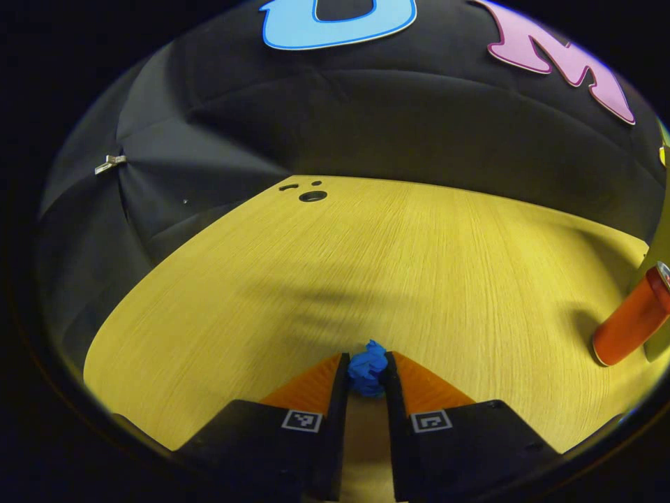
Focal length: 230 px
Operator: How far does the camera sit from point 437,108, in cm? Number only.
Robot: 26.8
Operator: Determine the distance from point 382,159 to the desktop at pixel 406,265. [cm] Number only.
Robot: 27.9
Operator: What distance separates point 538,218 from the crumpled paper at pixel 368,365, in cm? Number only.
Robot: 42.9
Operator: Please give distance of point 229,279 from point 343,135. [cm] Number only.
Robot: 34.4
